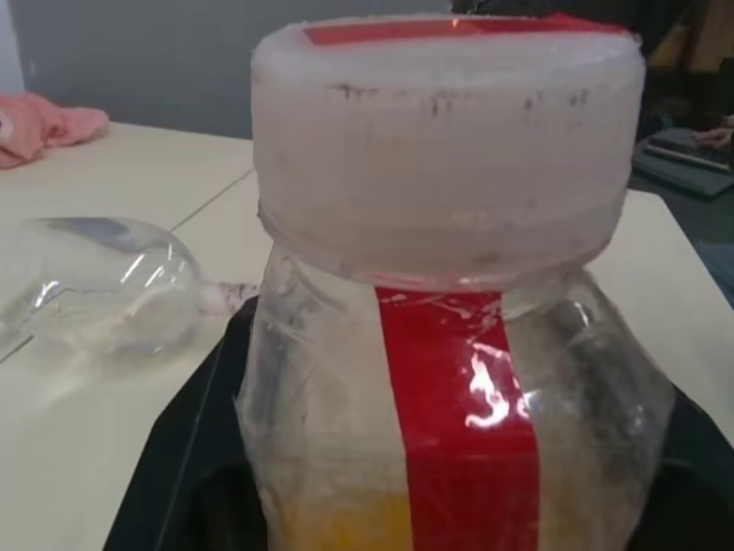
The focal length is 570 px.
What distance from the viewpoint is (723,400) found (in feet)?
0.97

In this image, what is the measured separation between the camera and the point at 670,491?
0.210 ft

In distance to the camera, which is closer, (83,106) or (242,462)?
(242,462)

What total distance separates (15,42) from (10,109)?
263 millimetres

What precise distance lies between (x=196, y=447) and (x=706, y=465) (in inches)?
2.20

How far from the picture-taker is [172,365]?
0.28 m

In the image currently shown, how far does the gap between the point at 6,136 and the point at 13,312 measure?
1.053 ft

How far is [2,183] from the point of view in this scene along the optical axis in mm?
502

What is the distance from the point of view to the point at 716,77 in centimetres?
12.7

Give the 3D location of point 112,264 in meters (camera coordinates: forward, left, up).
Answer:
(0.289, 0.131, 0.006)

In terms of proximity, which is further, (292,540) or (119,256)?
(119,256)

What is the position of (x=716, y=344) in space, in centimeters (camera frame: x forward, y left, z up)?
(34.1, -20.9, -4.1)

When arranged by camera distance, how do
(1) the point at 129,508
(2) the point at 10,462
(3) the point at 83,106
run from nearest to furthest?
(1) the point at 129,508, (2) the point at 10,462, (3) the point at 83,106

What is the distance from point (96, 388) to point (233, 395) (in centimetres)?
23.5

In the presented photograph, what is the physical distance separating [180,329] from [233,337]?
0.804 feet

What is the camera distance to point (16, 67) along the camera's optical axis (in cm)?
75.7

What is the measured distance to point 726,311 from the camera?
14.76 inches

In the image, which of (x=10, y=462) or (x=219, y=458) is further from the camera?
(x=10, y=462)

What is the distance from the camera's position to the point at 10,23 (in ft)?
2.41

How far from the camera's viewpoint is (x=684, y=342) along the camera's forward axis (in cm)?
34.0

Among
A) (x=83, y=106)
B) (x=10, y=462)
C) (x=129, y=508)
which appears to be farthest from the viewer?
(x=83, y=106)

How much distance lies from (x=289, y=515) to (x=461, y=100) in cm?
4.6

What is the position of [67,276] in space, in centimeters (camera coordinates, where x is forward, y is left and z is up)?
(29.0, 15.4, -0.1)
